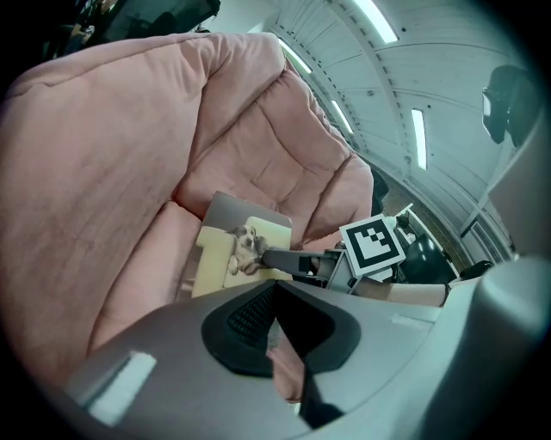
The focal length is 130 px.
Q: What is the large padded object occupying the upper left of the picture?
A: A pink cushioned chair
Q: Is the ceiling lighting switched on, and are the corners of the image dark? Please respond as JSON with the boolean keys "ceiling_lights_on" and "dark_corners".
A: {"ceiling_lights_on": true, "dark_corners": true}
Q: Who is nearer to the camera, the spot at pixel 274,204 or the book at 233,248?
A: the book at 233,248
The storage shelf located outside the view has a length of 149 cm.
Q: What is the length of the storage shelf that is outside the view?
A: The storage shelf outside the view is 149 cm long.
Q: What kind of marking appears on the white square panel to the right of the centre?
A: A black-and-white fiducial marker
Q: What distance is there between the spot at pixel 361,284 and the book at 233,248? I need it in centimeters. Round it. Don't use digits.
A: eighteen centimetres
